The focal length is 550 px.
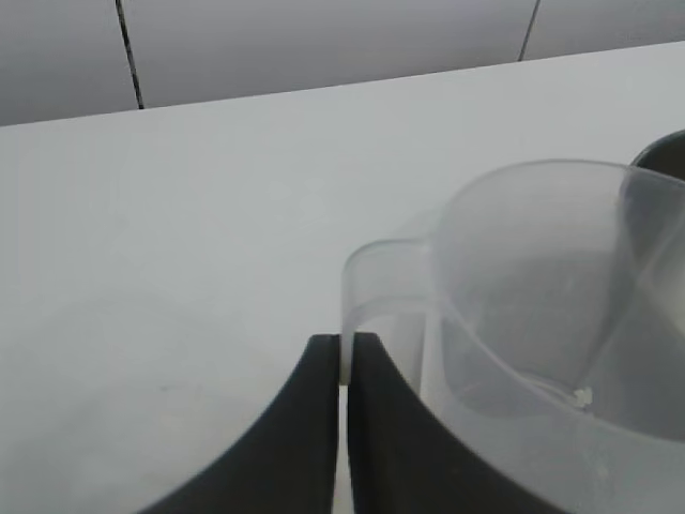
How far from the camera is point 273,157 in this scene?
385mm

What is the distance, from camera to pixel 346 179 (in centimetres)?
37.4

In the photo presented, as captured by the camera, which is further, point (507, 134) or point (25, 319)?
point (507, 134)

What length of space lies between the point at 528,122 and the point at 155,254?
0.30 m

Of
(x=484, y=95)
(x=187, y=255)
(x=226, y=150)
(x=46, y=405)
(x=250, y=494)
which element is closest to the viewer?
(x=250, y=494)

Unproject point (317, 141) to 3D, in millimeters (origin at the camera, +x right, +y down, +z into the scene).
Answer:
(-23, -74, 403)

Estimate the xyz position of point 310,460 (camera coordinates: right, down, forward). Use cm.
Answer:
(-0.5, 2.8, 7.2)

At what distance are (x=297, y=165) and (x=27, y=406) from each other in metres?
0.21

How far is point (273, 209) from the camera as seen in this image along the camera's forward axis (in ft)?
1.14

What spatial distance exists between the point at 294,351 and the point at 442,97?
27.9 cm

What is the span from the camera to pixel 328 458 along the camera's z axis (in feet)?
0.24

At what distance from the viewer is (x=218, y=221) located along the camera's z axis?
0.34 meters

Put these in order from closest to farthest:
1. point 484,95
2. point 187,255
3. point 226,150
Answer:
point 187,255
point 226,150
point 484,95

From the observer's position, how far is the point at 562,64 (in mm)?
521

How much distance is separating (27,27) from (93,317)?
0.27 meters

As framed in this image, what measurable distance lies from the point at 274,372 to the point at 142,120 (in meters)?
0.24

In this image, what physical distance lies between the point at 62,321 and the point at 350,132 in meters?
0.23

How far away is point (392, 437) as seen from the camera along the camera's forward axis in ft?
0.26

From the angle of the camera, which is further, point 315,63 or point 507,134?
point 315,63

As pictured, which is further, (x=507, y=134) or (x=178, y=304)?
(x=507, y=134)

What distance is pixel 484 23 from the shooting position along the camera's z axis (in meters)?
0.57

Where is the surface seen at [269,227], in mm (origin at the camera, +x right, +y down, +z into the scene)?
(-48, -9, 334)

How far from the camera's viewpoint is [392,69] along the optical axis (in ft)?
1.87
